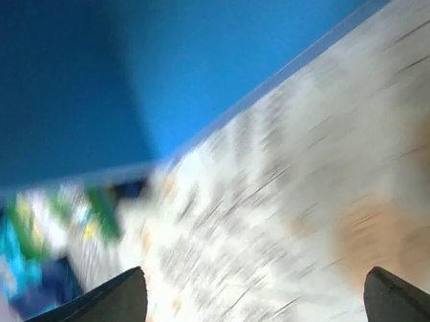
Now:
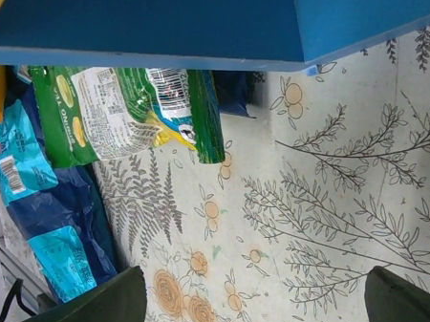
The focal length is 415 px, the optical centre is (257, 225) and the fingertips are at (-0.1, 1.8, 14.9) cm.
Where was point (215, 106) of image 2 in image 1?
[112, 204]
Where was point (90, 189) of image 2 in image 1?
[68, 276]
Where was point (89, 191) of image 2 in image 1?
[67, 277]
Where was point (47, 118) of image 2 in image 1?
[18, 231]
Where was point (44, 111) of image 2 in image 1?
[16, 228]
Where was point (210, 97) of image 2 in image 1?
[107, 200]
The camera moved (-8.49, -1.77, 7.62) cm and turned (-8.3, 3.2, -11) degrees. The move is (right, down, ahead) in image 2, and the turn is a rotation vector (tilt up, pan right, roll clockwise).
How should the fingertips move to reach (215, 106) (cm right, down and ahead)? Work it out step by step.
In image 1: (112, 204)
Lens distortion: small
Without the rotation = (112, 204) rotated by (8.3, -3.2, 11) degrees = (95, 111)
Disparity in x = 95 - 215 = -120 px
Pixels from centre = 95 - 257 = -162 px
Depth = (focal length * move right - pixels from centre * move ahead) / disparity = (415 * (-8.49) - (-162) * 7.62) / (-120) = (-3523.35 - (-1234.44)) / (-120) = -2288.91 / (-120) = 19.1 cm
Right of the camera = (x - centre x) * depth / focal length = (215 - 257) * 19.1 / 415 = -1.9 cm
Down from the camera = (y - centre y) * depth / focal length = (106 - 225) * 19.1 / 415 = -5.5 cm
Offset = (right, down, depth) - fingertips = (-1.9, -5.5, 19.1) - (-0.1, 1.8, 14.9) = (-1.8, -7.3, 4.2) cm
If I closed now, would that point be between the fingertips? no
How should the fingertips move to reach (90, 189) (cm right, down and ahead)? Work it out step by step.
In image 1: (68, 276)
Lens distortion: small
Without the rotation = (68, 276) rotated by (8.3, -3.2, 11) degrees = (39, 176)
Disparity in x = 39 - 90 = -51 px
Pixels from centre = 39 - 257 = -218 px
Depth = (focal length * move right - pixels from centre * move ahead) / disparity = (415 * (-8.49) - (-218) * 7.62) / (-51) = (-3523.35 - (-1661.16)) / (-51) = -1862.19 / (-51) = 36.5 cm
Right of the camera = (x - centre x) * depth / focal length = (90 - 257) * 36.5 / 415 = -14.7 cm
Down from the camera = (y - centre y) * depth / focal length = (189 - 225) * 36.5 / 415 = -3.2 cm
Offset = (right, down, depth) - fingertips = (-14.7, -3.2, 36.5) - (-0.1, 1.8, 14.9) = (-14.6, -5.0, 21.6) cm
If I closed now, would that point be between the fingertips? no
